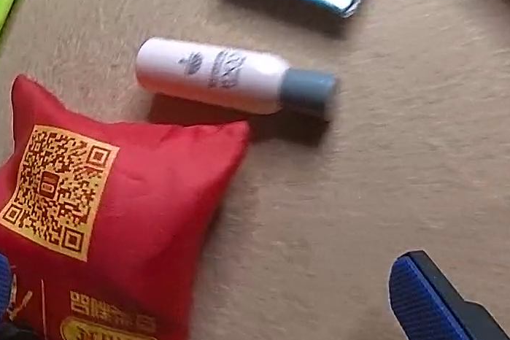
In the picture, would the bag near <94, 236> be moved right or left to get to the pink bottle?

right

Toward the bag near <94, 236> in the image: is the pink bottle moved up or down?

down

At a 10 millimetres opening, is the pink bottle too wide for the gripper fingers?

yes

